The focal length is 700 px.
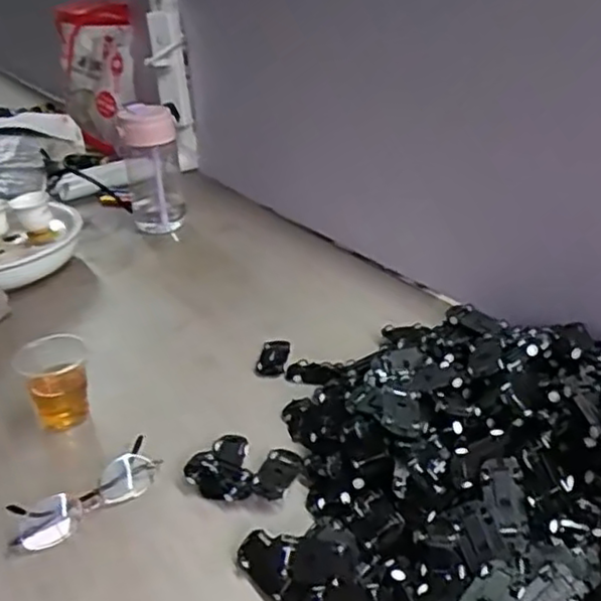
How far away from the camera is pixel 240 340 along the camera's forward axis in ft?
2.67

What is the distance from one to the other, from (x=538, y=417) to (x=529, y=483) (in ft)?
0.18

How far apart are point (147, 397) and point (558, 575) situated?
0.44 meters

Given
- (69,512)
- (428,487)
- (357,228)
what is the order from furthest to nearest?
(357,228) → (69,512) → (428,487)

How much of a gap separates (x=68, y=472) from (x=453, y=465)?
32.8 centimetres

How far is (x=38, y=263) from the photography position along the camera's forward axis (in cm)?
90.6

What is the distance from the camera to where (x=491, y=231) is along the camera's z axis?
1.47 m

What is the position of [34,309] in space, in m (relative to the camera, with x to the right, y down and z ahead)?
(-0.333, 0.011, 0.888)

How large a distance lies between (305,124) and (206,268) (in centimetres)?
39.5

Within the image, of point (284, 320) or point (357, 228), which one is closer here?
point (284, 320)

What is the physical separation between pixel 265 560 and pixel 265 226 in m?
0.63

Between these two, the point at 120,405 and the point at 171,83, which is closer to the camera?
the point at 120,405

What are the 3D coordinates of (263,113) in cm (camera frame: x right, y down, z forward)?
(-6.4, -32.1, 120.7)

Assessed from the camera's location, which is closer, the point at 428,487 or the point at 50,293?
the point at 428,487

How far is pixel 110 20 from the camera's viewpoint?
1.28 meters

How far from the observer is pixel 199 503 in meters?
0.59

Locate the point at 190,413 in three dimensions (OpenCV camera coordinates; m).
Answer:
(-0.111, 0.114, 0.711)

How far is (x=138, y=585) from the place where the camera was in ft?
1.72

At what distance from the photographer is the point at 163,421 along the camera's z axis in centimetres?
70.4

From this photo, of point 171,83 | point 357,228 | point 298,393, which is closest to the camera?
point 298,393

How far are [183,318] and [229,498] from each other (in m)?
0.35

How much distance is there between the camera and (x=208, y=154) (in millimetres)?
1369

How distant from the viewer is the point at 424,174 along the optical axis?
1370 mm
